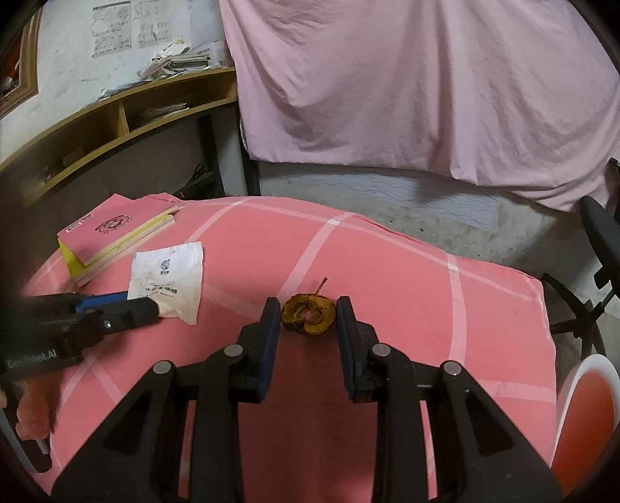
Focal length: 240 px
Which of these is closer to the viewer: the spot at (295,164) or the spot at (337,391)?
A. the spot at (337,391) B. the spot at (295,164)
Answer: A.
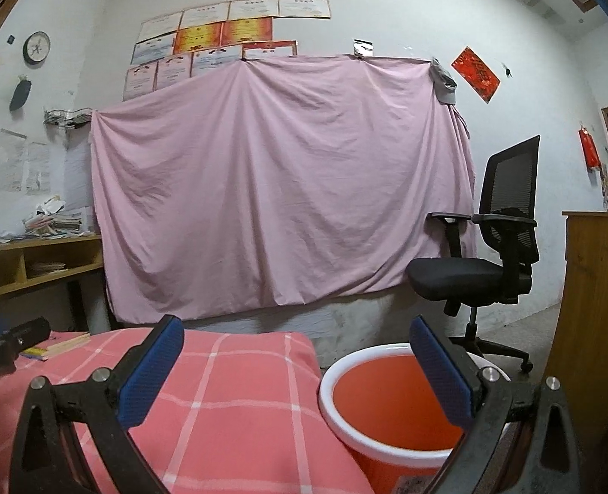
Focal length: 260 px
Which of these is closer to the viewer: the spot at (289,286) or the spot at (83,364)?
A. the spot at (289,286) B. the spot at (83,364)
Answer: B.
